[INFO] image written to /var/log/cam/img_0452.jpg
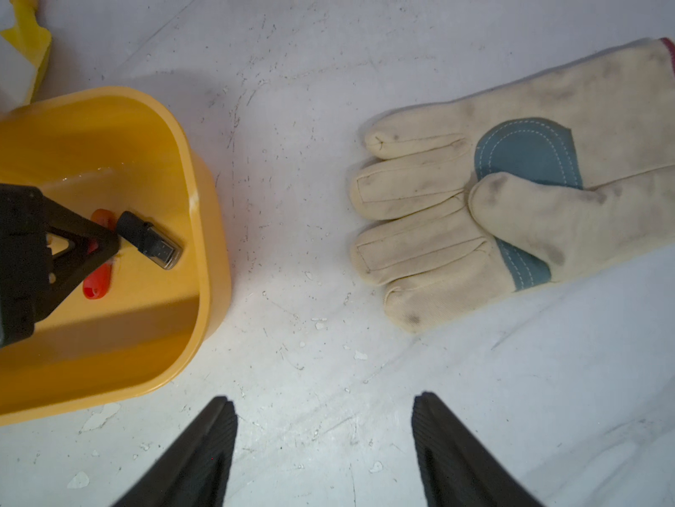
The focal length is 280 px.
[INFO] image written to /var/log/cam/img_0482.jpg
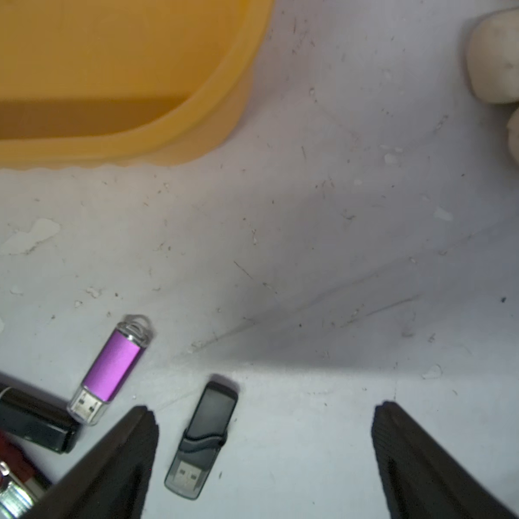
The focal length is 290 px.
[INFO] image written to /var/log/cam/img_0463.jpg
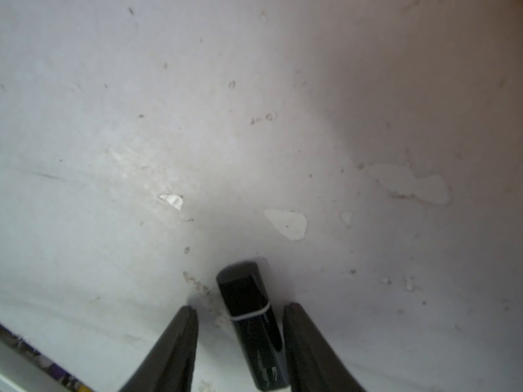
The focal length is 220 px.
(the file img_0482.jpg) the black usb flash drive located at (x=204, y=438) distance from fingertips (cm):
7
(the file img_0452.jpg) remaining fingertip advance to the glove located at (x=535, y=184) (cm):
13
